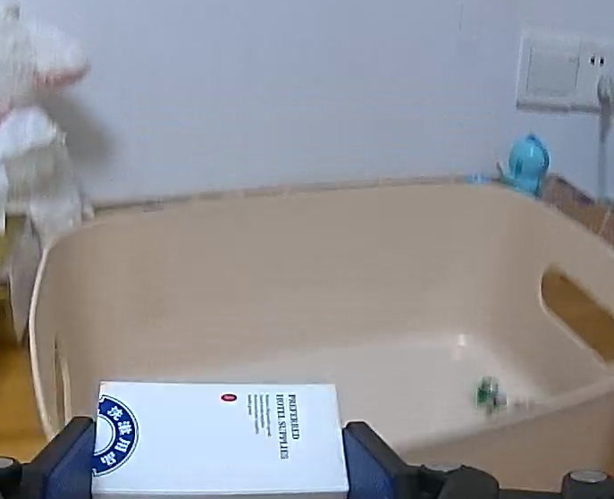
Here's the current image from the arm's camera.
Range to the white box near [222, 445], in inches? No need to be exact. Estimated at 5 inches.
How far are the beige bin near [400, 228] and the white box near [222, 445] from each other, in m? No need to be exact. Best guess: 0.30 metres.
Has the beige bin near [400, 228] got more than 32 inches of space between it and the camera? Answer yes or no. no
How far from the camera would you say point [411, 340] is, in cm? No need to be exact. I'd say 45 centimetres.
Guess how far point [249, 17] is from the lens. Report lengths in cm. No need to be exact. Its depth is about 62 centimetres.
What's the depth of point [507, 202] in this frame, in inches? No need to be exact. Looks like 16 inches.
